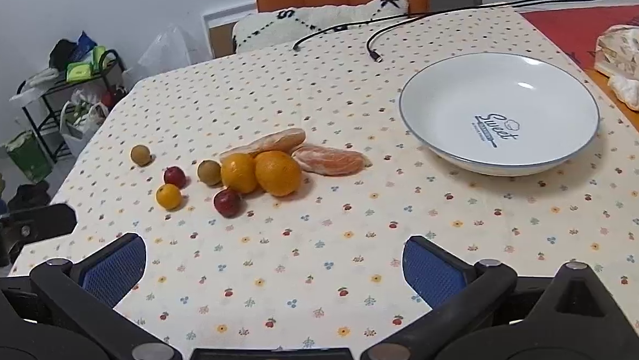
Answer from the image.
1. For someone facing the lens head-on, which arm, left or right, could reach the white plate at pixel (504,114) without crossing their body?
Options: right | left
left
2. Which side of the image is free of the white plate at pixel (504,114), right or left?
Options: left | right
left
